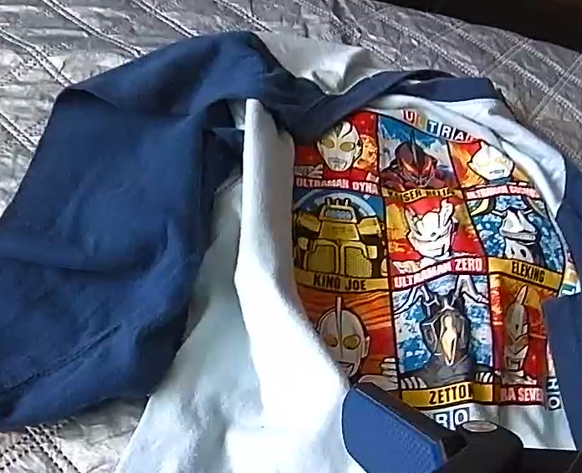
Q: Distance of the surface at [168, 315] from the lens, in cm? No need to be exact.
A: It's roughly 27 centimeters from the lens.
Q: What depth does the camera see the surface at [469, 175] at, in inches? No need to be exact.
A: The depth is 14 inches.
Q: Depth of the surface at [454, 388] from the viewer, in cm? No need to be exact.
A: About 29 centimeters from the camera.
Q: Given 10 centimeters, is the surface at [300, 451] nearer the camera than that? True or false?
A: False
